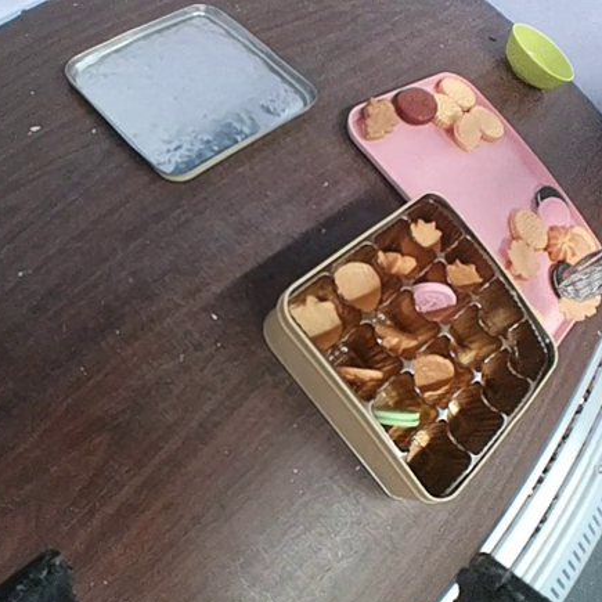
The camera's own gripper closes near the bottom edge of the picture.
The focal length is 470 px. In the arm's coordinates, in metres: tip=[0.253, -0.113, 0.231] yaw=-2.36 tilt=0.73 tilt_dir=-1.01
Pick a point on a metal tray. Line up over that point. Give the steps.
Metal tray: pixel (188, 87)
Where the gripper would land: (203, 513)
Offset right in the picture: about -0.033 m
Offset up in the picture: about 0.366 m
Picture right, in the arm's axes = (cos(yaw), sin(yaw)) = (cos(-2.36), sin(-2.36)) = (-0.710, -0.704)
Picture up, in the arm's axes = (-sin(yaw), cos(yaw)) = (0.704, -0.710)
Move = offset right * picture right + offset up * picture up = -0.033 * (-0.710, -0.704) + 0.366 * (0.704, -0.710) = (0.281, -0.237) m
New position = tip + move = (0.253, -0.113) + (0.281, -0.237) = (0.534, -0.350) m
Length of the move = sqrt(0.281^2 + (-0.237)^2) = 0.368 m
Lined up before moving (within 0.02 m)? 0.368 >= 0.02, so no
